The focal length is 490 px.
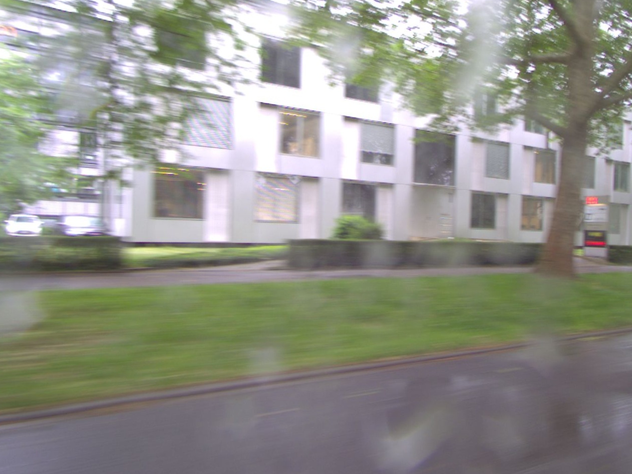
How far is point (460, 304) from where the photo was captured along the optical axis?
8.78m

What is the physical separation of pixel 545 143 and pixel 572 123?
82.2 feet

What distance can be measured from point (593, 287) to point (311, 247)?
796 centimetres

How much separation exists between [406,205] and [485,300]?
2109 cm

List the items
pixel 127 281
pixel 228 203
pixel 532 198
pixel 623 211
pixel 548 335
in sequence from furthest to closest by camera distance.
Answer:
pixel 623 211
pixel 532 198
pixel 228 203
pixel 127 281
pixel 548 335

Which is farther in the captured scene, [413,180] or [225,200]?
[413,180]

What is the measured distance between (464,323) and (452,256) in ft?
37.6

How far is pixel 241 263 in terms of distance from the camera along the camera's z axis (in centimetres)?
1386

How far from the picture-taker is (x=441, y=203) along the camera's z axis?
31527 millimetres

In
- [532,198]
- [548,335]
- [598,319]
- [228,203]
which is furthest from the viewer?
[532,198]

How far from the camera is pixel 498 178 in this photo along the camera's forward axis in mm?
33566

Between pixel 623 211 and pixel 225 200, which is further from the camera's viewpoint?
pixel 623 211

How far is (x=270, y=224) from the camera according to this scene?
25.8m

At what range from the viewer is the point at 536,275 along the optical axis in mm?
12312

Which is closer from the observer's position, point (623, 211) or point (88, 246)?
point (88, 246)

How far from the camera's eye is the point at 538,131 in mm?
35464

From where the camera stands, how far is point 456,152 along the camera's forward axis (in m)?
31.7

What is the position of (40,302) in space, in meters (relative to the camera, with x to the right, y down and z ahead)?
(-3.98, 0.91, 7.41)

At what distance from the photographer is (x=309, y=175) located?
1062 inches

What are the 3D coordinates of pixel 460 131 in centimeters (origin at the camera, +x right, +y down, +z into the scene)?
(943, -665, 3172)

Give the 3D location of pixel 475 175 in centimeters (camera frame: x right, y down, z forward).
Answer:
(1073, -400, 3266)

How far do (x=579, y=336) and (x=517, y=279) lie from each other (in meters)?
4.35

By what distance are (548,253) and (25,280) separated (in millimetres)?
12598
